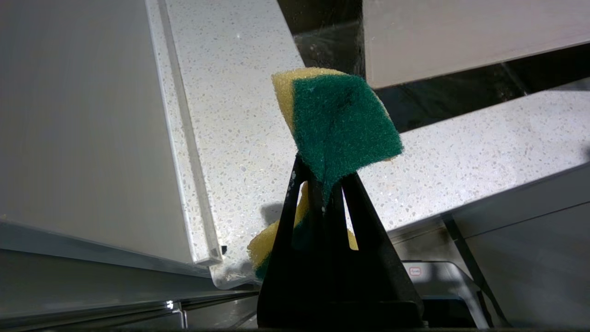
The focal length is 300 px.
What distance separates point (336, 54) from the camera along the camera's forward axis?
2.203 ft

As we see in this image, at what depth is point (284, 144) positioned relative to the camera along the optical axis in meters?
0.363

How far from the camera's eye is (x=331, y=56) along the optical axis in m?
0.668
